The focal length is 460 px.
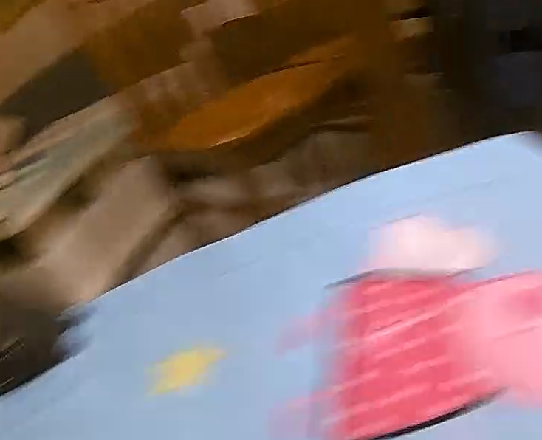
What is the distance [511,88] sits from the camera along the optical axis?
1.240 m

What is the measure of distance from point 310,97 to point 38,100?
103.43 inches

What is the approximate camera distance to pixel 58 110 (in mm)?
2738

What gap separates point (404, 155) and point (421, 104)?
114 millimetres

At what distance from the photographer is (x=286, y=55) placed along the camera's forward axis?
1317 millimetres

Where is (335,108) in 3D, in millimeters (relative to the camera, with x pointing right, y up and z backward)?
(126, 231, -903)

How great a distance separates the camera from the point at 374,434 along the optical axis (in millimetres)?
199

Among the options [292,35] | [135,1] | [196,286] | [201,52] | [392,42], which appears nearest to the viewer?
[196,286]

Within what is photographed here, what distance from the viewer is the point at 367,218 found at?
0.358 m

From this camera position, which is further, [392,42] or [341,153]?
[341,153]

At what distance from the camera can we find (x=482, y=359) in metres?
0.211

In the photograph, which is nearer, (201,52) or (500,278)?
(500,278)

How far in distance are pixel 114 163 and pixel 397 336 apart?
145.0 cm

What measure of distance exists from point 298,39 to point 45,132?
2.107 m

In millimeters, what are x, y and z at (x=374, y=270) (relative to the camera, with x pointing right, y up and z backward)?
(70, -33, -300)

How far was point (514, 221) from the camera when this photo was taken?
0.299m

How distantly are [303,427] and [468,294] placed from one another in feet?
0.416

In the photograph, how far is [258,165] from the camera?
0.815 metres

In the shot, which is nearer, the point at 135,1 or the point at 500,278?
the point at 500,278

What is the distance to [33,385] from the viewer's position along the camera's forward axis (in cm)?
36.0

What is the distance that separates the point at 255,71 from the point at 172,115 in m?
0.294

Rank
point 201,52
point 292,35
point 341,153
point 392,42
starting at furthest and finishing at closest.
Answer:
point 341,153
point 292,35
point 201,52
point 392,42

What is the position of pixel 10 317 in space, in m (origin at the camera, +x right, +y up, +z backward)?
(-0.248, -0.077, -0.373)
